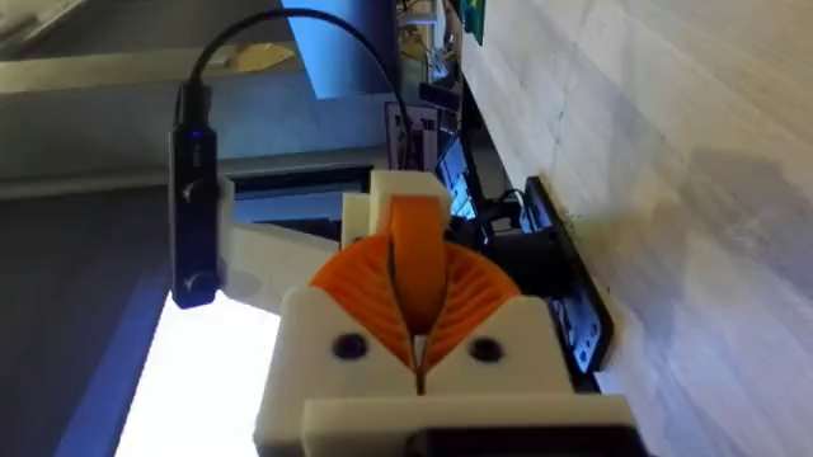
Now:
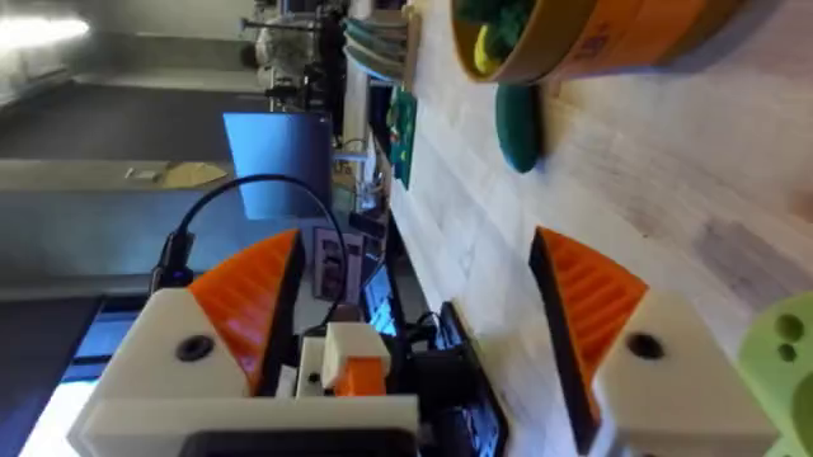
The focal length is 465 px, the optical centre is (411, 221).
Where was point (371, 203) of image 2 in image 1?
[443, 72]
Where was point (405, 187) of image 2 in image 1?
[479, 41]
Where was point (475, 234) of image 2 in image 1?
[572, 86]
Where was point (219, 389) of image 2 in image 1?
on the gripper
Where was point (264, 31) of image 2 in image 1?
out of view
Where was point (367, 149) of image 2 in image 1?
[436, 9]
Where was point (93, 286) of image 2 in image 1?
hidden
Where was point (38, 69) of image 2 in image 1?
out of view
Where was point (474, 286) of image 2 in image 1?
[567, 154]
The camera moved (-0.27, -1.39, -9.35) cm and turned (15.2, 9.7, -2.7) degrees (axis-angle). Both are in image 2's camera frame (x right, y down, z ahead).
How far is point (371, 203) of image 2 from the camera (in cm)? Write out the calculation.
In image 1: (443, 72)
Lens distortion: small
Without the rotation = (443, 72) rotated by (-15.2, -9.7, 2.7) degrees = (368, 200)
Shift in x = 368 - 371 = -3 px, too small to triangulate
Estimated depth ≈ 177.0 cm
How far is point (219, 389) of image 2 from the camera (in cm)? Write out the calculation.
In image 1: it moves with the camera, so can't triangulate
Estimated depth ≈ 12.2 cm
